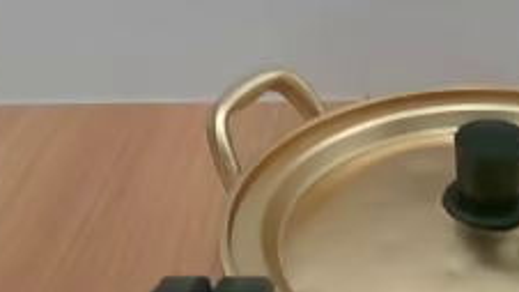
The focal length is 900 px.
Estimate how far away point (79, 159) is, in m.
0.46
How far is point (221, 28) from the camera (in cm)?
49.5
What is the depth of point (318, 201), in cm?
29.8
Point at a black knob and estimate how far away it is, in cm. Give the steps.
Pixel: (487, 196)
Edge pixels: (487, 120), (487, 228)
Size in pixels = 228 - 120 = 108 px
Physical size ≈ 3.2 cm
Depth = focal length · physical size / size in pixels = 900 · 3.2 / 108 = 26.7 cm
